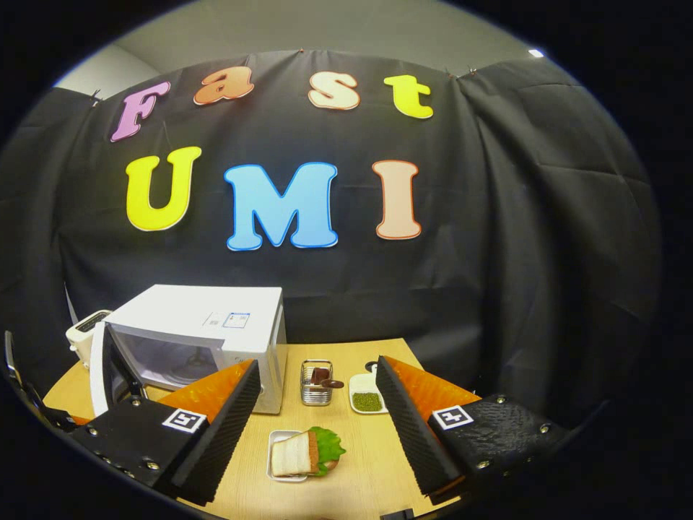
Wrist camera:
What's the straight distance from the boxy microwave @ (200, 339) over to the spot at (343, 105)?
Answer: 858 millimetres.
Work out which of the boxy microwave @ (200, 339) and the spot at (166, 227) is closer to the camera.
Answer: The boxy microwave @ (200, 339).
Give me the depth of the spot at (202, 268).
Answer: 616 millimetres.
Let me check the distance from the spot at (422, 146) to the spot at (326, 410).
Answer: 946 millimetres.
